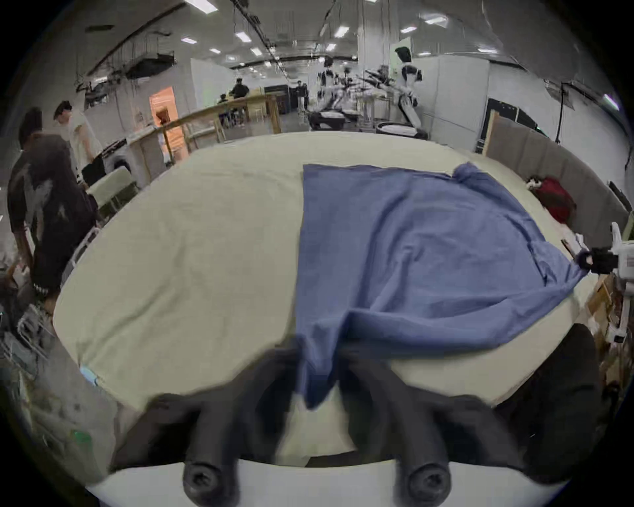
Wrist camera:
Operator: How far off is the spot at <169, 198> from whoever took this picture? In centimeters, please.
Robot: Roughly 40.7 cm.
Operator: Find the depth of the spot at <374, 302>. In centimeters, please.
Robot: Roughly 15.4 cm.
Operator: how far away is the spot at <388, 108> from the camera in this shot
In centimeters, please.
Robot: Roughly 330.6 cm.
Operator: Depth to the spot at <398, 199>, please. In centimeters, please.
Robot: Roughly 30.7 cm.
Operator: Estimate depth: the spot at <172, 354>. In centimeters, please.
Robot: Roughly 14.0 cm.
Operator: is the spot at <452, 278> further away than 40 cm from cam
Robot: No.
